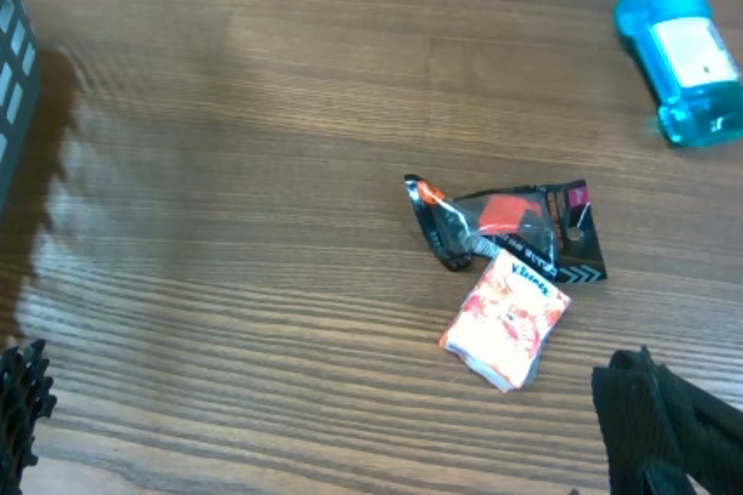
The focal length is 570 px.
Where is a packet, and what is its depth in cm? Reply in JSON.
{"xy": [531, 222], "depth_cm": 38.3}
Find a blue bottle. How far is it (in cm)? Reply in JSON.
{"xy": [708, 114], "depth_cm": 41.9}
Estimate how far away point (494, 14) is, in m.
0.482
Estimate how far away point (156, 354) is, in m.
0.355
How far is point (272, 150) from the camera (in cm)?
41.6
